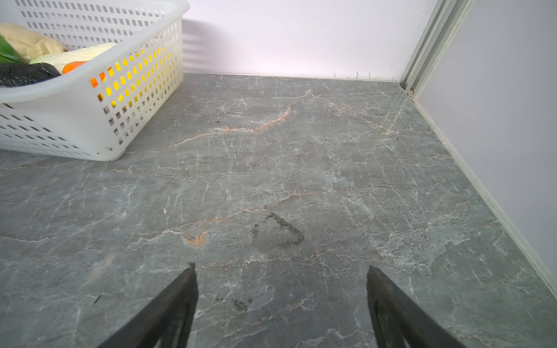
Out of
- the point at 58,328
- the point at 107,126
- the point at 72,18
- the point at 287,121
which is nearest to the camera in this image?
the point at 58,328

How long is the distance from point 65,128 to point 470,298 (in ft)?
1.208

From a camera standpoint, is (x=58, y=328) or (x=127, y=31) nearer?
(x=58, y=328)

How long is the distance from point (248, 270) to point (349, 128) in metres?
0.221

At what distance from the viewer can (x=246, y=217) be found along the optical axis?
0.194m

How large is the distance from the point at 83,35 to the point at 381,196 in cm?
56.6

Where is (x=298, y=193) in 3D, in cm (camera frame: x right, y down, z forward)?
(1.9, 2.7, 21.3)

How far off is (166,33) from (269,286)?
1.051ft

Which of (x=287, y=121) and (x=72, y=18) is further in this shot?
(x=72, y=18)

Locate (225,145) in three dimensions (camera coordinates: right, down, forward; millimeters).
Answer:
(-73, -27, 256)

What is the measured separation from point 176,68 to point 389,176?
1.145ft

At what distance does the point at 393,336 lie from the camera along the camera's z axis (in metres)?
0.078

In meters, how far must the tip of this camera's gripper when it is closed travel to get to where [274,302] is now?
0.074

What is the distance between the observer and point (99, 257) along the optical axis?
168 mm

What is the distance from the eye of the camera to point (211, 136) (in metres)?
0.267

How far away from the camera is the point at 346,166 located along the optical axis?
0.240 meters

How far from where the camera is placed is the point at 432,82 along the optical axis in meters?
0.360

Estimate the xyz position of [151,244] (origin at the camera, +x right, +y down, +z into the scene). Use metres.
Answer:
(-0.117, 0.065, 0.176)

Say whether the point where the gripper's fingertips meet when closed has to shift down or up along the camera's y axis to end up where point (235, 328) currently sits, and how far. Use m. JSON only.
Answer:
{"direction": "down", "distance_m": 0.058}

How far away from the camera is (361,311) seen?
0.490 feet

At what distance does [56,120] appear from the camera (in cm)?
16.5

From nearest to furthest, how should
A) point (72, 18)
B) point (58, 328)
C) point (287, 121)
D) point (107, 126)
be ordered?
point (58, 328)
point (107, 126)
point (287, 121)
point (72, 18)

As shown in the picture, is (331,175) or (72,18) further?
(72,18)

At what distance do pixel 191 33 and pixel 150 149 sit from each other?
0.241 m

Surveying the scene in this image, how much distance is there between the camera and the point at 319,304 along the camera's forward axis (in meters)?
0.152

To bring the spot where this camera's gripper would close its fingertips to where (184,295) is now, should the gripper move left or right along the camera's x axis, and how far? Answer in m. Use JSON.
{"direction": "left", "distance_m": 0.040}

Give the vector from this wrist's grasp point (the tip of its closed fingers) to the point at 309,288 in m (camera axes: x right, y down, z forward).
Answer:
(0.023, 0.041, 0.063)
